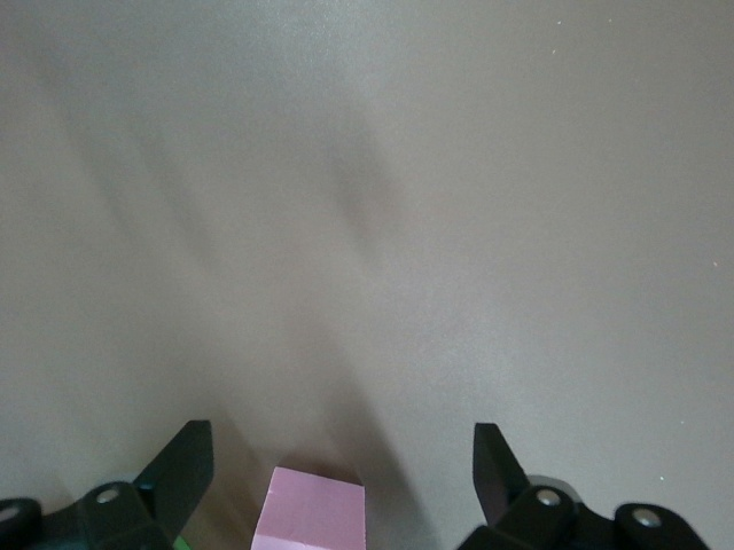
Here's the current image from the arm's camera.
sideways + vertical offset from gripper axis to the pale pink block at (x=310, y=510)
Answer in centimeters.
2.6 centimeters left, 8.4 centimeters down
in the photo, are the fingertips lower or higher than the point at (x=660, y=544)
higher
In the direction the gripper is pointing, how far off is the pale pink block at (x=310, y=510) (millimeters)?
about 92 millimeters
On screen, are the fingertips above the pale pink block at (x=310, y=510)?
yes
